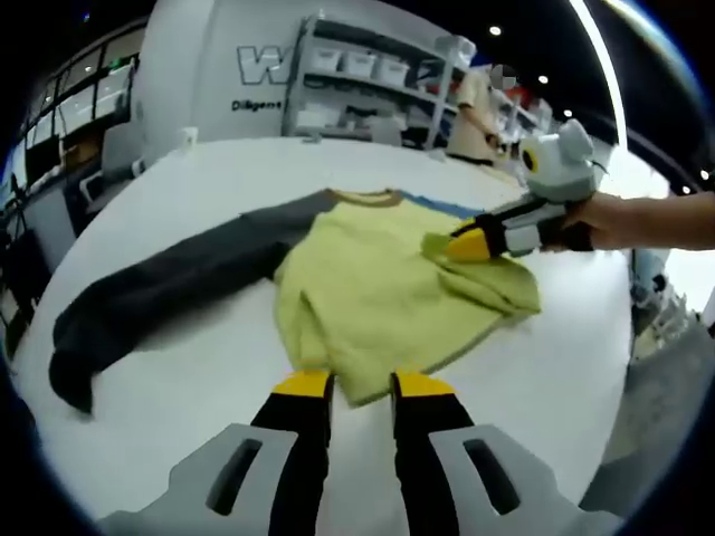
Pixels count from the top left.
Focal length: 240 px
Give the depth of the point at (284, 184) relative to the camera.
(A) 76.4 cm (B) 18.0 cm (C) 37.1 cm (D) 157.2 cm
C
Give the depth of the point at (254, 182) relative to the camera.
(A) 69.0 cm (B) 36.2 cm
B
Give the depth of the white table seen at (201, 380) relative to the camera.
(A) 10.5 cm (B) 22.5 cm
A
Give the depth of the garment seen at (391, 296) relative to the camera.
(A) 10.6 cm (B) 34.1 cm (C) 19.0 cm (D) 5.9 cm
C
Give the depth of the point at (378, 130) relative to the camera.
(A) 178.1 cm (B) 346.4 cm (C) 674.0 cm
A
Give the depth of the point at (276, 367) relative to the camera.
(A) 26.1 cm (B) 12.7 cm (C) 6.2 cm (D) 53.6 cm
B
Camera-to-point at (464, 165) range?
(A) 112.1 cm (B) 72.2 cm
A
